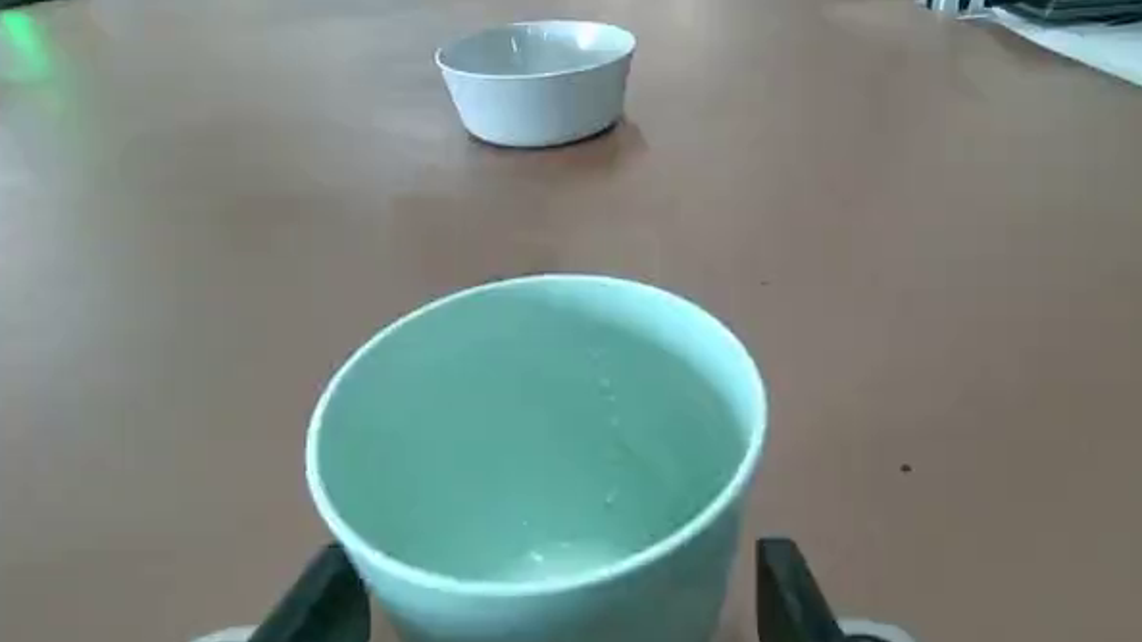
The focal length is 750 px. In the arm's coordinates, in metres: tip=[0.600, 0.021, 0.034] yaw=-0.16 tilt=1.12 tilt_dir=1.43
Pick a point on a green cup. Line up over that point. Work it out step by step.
Green cup: pixel (539, 481)
Spot straight below the gripper: (571, 583)
Error right in the image ≈ -0.007 m
Error up in the image ≈ 0.020 m
Image right, in the arm's axes = (cos(yaw), sin(yaw)) = (cos(-0.16), sin(-0.16)) = (0.987, -0.159)
Image up, in the arm's axes = (-sin(yaw), cos(yaw)) = (0.159, 0.987)
Move = error right · image right + error up · image up = -0.007 · (0.987, -0.159) + 0.020 · (0.159, 0.987) = (-0.004, 0.021) m
New position = tip + move = (0.600, 0.021) + (-0.004, 0.021) = (0.596, 0.042) m
Length of the move = √((-0.004)² + 0.021²) = 0.021 m
Lined up already (within 0.02 m)? 0.021 ≥ 0.02, so no
